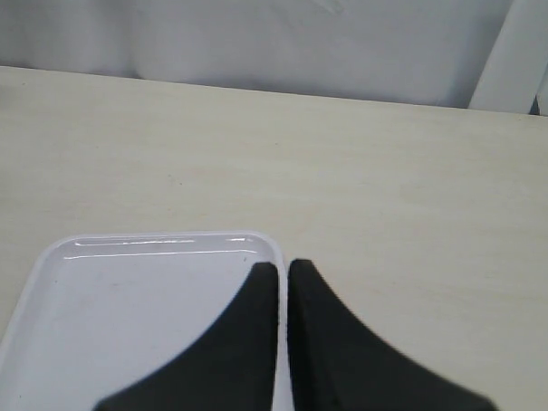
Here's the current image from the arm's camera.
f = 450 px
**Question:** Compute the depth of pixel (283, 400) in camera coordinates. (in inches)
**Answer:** 11.8 in

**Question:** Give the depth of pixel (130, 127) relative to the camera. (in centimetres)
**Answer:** 56.2 cm

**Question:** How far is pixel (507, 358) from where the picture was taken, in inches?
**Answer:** 13.1 in

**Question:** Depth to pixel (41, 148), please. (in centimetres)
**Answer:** 50.9 cm

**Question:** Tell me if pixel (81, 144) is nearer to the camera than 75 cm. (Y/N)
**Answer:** Y

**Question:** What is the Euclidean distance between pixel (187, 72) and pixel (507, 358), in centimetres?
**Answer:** 55.8 cm

